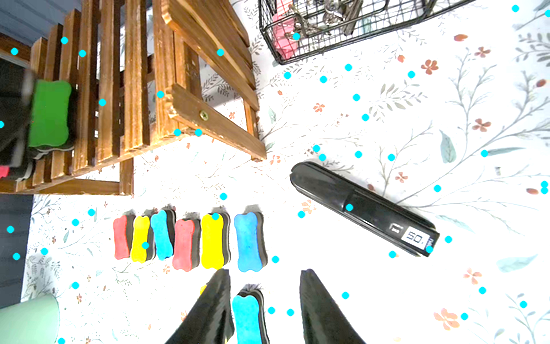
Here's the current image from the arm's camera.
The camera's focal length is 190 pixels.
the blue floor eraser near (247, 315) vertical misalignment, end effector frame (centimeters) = 17.7 down
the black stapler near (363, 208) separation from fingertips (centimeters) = 13.1
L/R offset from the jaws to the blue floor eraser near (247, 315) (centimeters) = 2.5 to the left
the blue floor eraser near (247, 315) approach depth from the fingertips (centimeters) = 7.8
